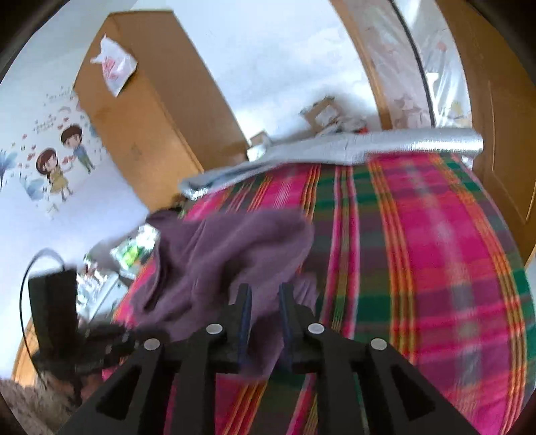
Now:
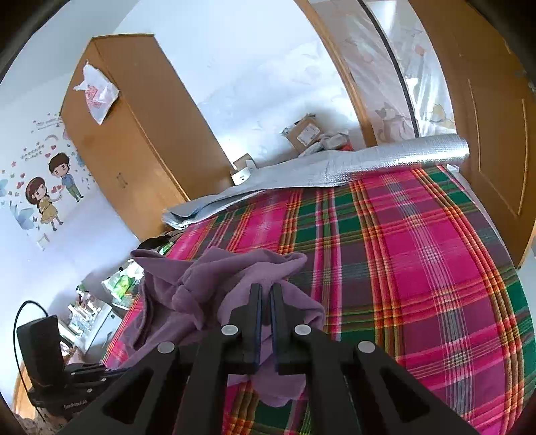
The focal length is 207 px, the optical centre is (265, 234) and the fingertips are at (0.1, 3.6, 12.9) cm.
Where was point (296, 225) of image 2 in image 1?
[315, 197]
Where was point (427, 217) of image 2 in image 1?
[442, 200]
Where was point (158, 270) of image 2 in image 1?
[174, 234]
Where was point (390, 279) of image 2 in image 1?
[405, 254]
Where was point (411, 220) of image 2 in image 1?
[426, 201]
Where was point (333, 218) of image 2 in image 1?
[352, 193]
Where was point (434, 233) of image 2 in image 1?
[448, 215]
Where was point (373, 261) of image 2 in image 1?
[389, 236]
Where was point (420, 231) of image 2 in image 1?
[435, 212]
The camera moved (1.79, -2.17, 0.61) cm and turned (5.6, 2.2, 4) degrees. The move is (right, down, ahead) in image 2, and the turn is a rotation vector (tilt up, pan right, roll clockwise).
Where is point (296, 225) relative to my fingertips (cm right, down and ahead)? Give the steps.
Match in image 1: (315, 197)
Lens distortion: too large to triangulate
Estimated depth ≈ 38.2 cm
Right of the camera = (x - centre x) * depth / focal length = (296 - 265) * 38.2 / 207 = 5.7 cm
Down from the camera = (y - centre y) * depth / focal length = (225 - 234) * 38.2 / 207 = -1.7 cm
From the fingertips = (right, down, depth) - fingertips = (5.7, -1.7, 38.2) - (0.1, 3.6, 12.9) = (5.6, -5.3, 25.3) cm
Between the fingers? no
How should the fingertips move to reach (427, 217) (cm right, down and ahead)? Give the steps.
Match in image 1: (442, 200)
Lens distortion: too large to triangulate
Estimated depth ≈ 23.7 cm
Right of the camera ≈ 24.1 cm
Down from the camera ≈ -2.6 cm
From the fingertips = (right, down, depth) - fingertips = (24.1, -2.6, 23.7) - (0.1, 3.6, 12.9) = (24.0, -6.2, 10.8) cm
Between the fingers? no
